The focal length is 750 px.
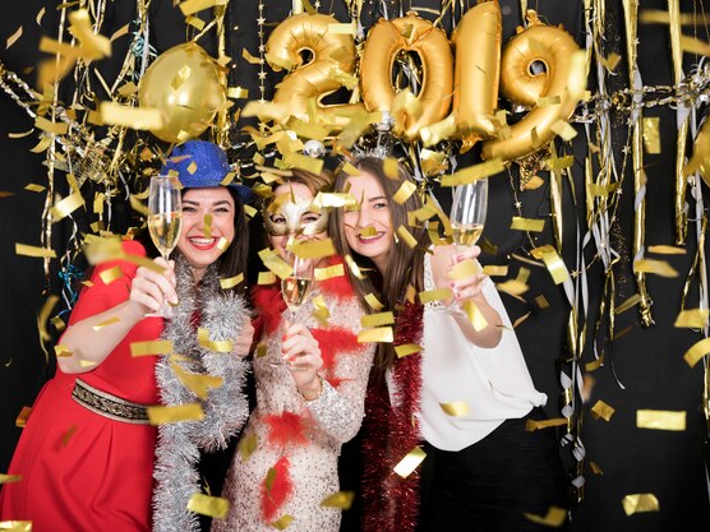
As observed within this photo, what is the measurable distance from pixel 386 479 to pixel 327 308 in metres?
0.53

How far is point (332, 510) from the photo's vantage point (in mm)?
1883

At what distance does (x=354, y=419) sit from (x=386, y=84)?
1177 millimetres

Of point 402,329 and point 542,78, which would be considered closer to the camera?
point 402,329

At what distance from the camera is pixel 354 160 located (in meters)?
2.15

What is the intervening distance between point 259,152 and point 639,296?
138 cm

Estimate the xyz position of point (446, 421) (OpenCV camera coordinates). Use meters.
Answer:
(0.25, 0.42, 2.03)

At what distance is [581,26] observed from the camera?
2.66m

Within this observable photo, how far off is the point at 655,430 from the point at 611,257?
0.63 meters

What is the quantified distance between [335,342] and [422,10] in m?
1.41

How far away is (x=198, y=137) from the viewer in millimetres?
2593

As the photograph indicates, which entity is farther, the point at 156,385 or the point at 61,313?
the point at 61,313

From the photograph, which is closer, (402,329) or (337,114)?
(402,329)

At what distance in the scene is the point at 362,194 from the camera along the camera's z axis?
6.69 ft

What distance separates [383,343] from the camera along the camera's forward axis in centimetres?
208

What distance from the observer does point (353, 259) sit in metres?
2.17

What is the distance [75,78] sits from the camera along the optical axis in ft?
8.79

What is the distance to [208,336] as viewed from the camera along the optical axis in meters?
1.98

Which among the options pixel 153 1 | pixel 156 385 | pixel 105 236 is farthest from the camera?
pixel 153 1

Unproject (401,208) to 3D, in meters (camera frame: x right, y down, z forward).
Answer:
(0.13, -0.16, 2.07)

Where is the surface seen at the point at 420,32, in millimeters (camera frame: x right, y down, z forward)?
(220, -783, 2525)

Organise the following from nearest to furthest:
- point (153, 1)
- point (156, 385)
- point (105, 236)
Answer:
point (156, 385) < point (105, 236) < point (153, 1)

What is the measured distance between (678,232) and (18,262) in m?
2.19
